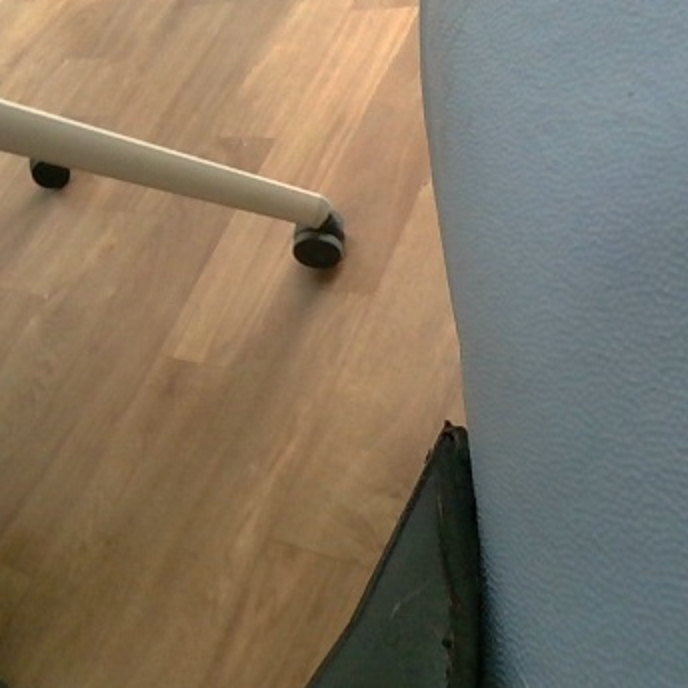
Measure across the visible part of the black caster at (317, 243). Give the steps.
Real size ~ 5.0 cm
Edge pixels: (295, 249), (345, 237)
Apparent size = sqrt((345 - 295)**2 + (249 - 237)**2) = 51 px
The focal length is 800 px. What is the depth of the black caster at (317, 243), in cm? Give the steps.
Distance from the camera = focal length * real size / apparent size = 800 * 5.0 / 51 = 78.4 cm
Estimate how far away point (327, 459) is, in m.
0.67
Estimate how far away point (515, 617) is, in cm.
7.2
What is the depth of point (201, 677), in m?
0.61
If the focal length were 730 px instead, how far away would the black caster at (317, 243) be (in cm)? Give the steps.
Distance from the camera = focal length * real size / apparent size = 730 * 5.0 / 51 = 71.6 cm
